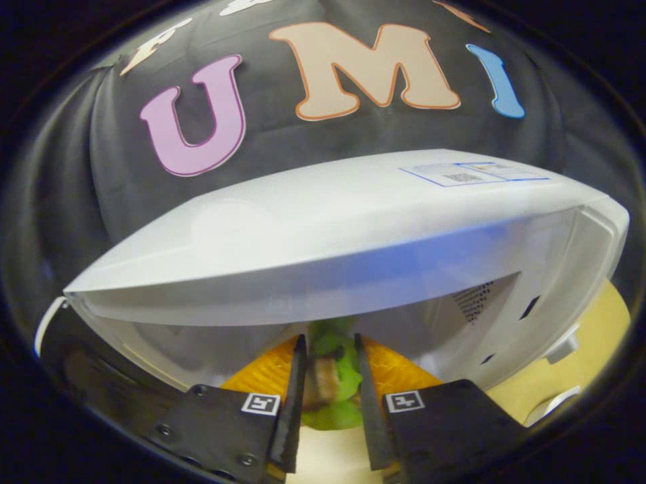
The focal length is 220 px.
<question>Tell me the distance between the camera and point (424, 117). (in cm) Digits only.</question>
<answer>32.8</answer>
<question>Please identify which of point (314, 157) and point (344, 380) is nearest the camera.</question>
<answer>point (344, 380)</answer>
<question>From where this photo was taken, how far away is point (383, 114)? (in cm) Digits only.</question>
<answer>32.6</answer>
